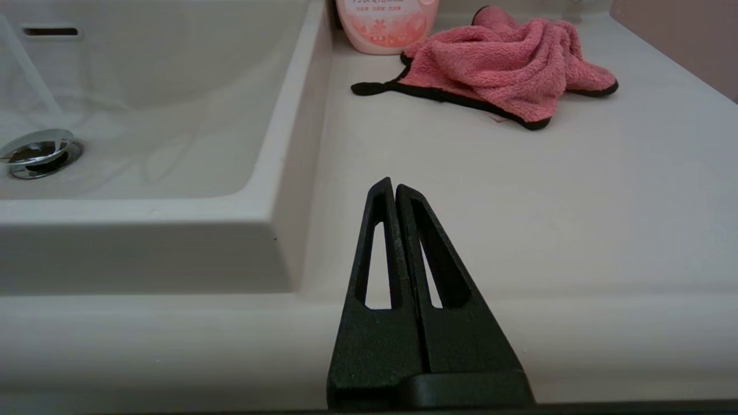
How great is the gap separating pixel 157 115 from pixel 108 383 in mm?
337

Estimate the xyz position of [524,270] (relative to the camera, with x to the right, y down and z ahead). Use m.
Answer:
(0.086, 0.033, 0.206)

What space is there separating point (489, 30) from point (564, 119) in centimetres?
11.1

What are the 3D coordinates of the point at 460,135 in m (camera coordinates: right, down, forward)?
(0.072, -0.061, 0.296)

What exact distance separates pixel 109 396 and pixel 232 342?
0.224 ft

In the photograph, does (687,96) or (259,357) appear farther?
(687,96)

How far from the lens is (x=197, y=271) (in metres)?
0.180

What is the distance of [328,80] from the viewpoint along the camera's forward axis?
1.170 ft

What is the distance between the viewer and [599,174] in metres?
0.260

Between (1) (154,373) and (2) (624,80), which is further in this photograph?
(2) (624,80)

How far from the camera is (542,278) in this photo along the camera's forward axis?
0.662 ft

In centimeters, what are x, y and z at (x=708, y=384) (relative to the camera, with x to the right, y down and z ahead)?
(16.2, 8.3, 17.6)

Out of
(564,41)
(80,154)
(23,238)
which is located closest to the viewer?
(23,238)

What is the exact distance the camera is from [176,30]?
0.393 m

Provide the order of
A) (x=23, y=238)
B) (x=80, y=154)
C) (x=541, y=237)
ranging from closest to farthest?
(x=23, y=238) < (x=541, y=237) < (x=80, y=154)

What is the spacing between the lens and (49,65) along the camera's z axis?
1.352ft

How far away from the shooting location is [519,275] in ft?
0.669

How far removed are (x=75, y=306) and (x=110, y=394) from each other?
4.8 cm

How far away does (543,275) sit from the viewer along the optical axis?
0.204 meters

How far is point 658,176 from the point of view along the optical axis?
0.845ft

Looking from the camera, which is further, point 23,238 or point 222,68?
point 222,68

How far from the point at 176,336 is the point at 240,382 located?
0.038 metres

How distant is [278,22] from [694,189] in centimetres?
39.3
